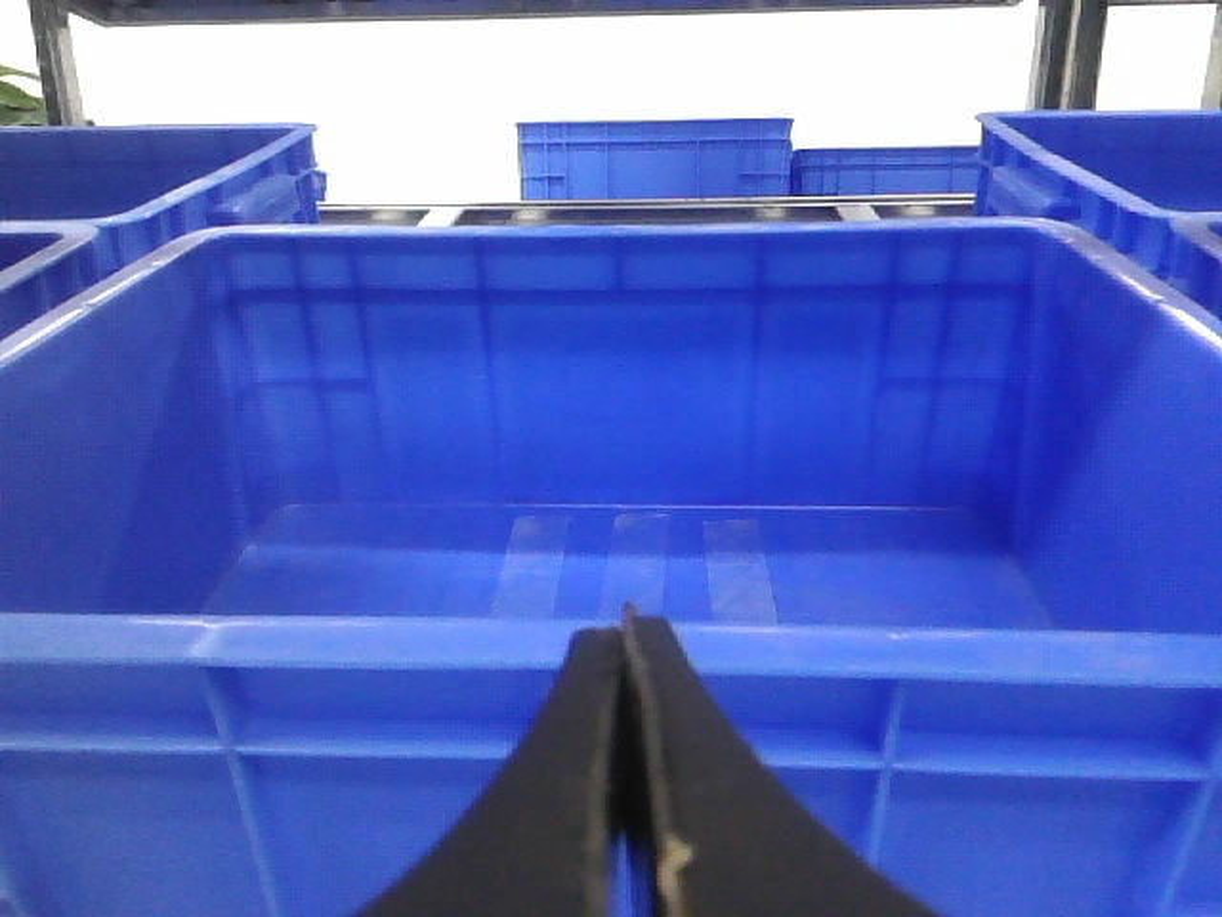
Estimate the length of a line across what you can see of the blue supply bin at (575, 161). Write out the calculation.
Actual size ≈ 42.1 cm
Edges: (520, 162), (790, 157)
Size in pixels = √((790 - 520)² + (162 - 157)²) = 270 px
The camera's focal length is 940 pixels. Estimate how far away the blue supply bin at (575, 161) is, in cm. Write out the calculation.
Depth = focal length × actual size / size in pixels = 940 × 42.1 / 270 = 146.6 cm
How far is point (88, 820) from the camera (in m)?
0.22
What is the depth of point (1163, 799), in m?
0.20
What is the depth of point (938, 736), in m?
0.20
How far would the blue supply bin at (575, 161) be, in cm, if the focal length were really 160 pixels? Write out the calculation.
Depth = focal length × actual size / size in pixels = 160 × 42.1 / 270 = 24.9 cm
